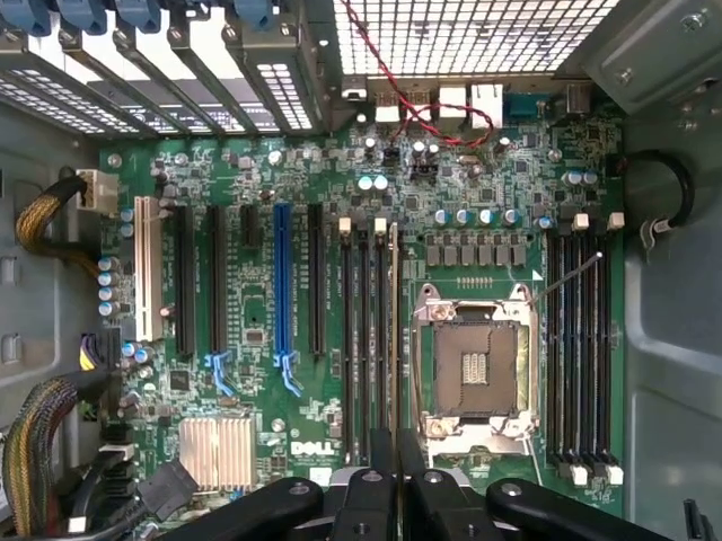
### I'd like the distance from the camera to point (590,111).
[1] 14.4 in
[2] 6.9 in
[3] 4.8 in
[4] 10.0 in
4

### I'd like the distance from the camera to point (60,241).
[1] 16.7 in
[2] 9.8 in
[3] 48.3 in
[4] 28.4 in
2

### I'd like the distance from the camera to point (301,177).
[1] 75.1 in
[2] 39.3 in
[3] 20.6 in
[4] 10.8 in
4

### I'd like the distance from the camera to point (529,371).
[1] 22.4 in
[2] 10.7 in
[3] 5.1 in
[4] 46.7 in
2

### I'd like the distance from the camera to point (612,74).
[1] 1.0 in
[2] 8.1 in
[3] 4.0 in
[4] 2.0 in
2

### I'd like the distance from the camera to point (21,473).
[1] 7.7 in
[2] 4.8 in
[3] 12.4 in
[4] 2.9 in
1

